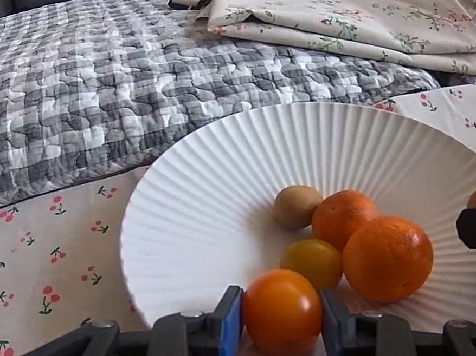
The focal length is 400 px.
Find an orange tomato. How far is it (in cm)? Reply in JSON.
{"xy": [281, 314], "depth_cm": 13.1}
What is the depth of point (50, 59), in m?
0.313
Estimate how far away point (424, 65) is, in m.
0.365
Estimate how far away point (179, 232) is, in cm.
20.4
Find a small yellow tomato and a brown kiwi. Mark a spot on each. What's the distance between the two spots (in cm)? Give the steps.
Small yellow tomato: pixel (312, 263), depth ~ 19.1 cm
Brown kiwi: pixel (297, 207), depth ~ 22.3 cm
Difference in the image plane ~ 2.7 cm
Depth difference = 22.3 - 19.1 = 3.2 cm
Distance = sqrt(difference in the image plane**2 + depth difference**2) = sqrt(2.7**2 + 3.2**2) = 4.2 cm
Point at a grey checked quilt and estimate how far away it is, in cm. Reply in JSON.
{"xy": [43, 97], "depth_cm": 27.4}
